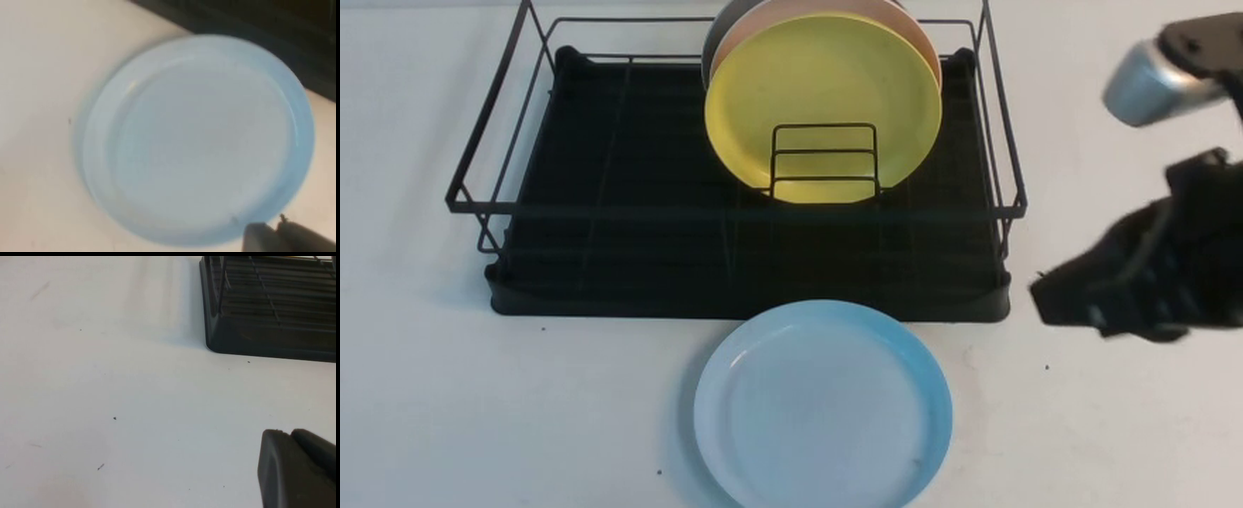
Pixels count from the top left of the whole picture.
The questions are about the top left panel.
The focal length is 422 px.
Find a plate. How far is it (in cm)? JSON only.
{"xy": [199, 139], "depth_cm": 36.7}
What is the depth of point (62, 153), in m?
0.413
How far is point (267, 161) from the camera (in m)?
0.347
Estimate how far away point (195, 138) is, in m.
0.369
